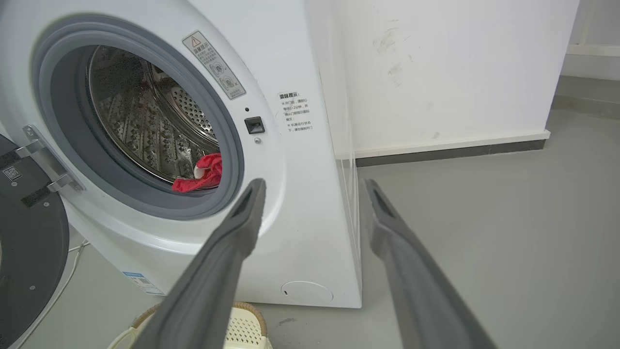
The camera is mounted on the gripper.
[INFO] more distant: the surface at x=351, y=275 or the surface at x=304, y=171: surface at x=351, y=275
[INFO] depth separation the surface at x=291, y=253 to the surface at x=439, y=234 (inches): 9.0
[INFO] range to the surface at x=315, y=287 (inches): 20.1
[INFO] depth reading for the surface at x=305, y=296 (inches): 21.3
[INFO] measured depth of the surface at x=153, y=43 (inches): 10.9
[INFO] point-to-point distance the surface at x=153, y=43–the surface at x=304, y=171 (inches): 9.4
